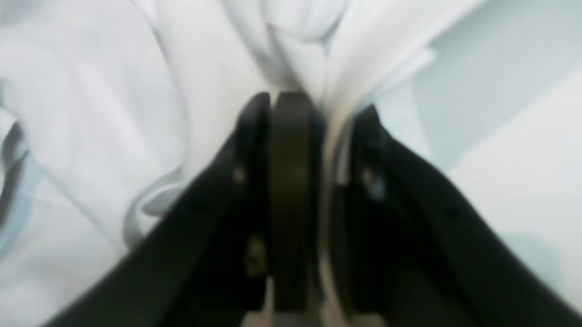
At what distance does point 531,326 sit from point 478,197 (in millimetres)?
117

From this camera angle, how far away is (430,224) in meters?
0.077

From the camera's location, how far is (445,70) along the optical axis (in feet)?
0.556

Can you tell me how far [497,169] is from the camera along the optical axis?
0.167 metres

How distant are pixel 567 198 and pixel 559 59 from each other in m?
0.046

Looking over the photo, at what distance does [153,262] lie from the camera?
0.239 feet

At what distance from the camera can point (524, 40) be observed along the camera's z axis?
0.162 metres

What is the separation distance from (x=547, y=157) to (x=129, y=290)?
14.5 centimetres

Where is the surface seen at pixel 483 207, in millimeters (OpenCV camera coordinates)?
(66, 15, 169)

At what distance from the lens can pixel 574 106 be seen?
0.525 ft

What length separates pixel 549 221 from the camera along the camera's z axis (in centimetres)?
16.4

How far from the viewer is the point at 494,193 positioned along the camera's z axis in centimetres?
16.8

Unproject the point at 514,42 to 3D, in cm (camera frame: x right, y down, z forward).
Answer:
(7.4, -4.0, 16.3)

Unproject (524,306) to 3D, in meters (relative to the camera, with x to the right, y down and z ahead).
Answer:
(0.029, 0.018, 0.061)

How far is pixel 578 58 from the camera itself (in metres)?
0.158
